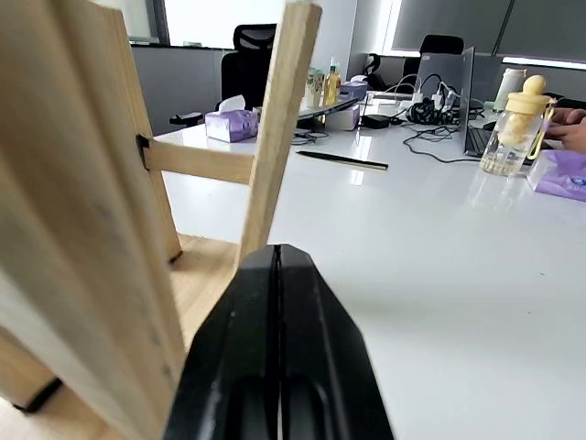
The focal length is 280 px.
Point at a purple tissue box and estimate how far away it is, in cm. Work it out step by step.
Location: (234, 126)
Endpoints: (231, 111), (231, 141)
Size in the image = 141 - 111 = 30 px
Actual size ≈ 8.0 cm
Depth = focal length * actual size / size in the image = 280 * 8.0 / 30 = 74.7 cm
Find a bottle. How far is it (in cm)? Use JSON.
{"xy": [519, 128], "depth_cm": 55.8}
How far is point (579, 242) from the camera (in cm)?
39.1
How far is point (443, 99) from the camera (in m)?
1.156
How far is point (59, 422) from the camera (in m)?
0.169
